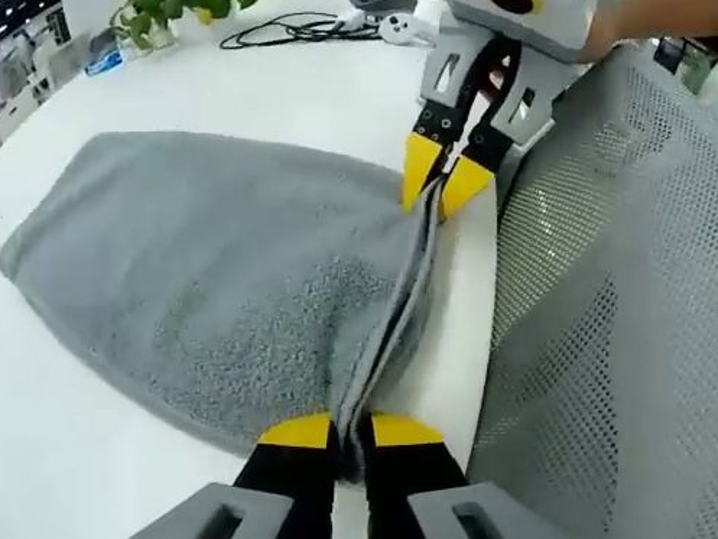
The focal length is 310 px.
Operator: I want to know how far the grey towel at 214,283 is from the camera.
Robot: 0.145 meters
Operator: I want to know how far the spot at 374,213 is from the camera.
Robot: 0.180 meters
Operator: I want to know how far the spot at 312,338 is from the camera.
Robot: 0.133 meters
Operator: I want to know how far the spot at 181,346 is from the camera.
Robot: 0.126 meters
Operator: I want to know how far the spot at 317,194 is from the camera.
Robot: 0.186 meters
